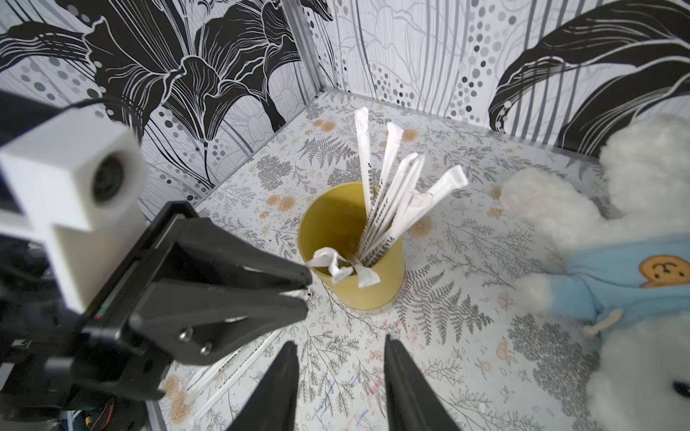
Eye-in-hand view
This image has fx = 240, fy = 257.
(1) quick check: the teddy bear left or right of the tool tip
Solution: Going by the photo, right.
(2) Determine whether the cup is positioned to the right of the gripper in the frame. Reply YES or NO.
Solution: NO
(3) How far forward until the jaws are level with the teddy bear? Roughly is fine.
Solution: Still 120 millimeters.
